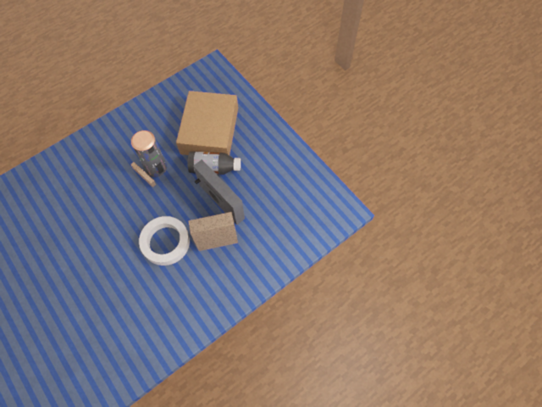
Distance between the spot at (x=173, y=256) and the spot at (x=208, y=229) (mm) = 133
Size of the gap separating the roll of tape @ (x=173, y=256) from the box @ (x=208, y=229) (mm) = 18
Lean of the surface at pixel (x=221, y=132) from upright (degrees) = 90
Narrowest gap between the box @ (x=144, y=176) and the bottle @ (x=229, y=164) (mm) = 86
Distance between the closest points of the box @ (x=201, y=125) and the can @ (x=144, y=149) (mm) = 43
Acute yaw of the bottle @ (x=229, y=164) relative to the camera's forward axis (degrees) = 85
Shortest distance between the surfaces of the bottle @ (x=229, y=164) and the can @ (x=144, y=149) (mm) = 62
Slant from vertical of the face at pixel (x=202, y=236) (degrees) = 0
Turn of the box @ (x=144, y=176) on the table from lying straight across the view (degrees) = 44
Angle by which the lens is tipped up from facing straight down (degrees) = 25
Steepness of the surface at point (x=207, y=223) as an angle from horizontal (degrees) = 0
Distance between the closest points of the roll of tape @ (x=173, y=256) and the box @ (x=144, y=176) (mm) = 95
